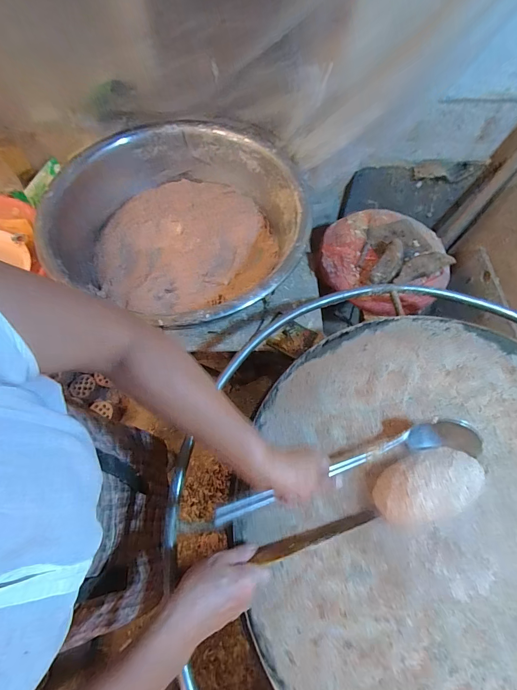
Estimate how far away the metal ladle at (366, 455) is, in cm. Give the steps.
Edges: (215, 510), (479, 436)
Physical size ≈ 37.5 cm
Size in the image = √((479 - 215)² + (510 - 436)²) = 274 px
Focal length ≈ 330 px
Distance = focal length × physical size / size in the image = 330 × 37.5 / 274 = 45.2 cm
